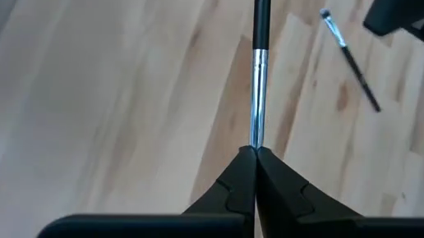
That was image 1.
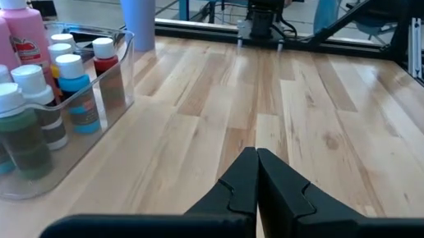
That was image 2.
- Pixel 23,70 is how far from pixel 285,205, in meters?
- 0.320 meters
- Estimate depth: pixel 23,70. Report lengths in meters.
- 0.290 meters
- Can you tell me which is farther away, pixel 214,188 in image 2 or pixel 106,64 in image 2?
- pixel 106,64 in image 2
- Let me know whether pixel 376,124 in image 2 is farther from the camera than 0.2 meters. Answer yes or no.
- yes
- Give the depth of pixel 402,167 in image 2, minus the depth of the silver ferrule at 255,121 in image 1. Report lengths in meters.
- 0.227 meters
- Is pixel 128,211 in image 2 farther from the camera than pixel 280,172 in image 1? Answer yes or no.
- yes
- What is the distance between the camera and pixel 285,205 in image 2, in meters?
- 0.064 meters
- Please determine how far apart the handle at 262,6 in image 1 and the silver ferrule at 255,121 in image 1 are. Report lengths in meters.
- 0.044 meters
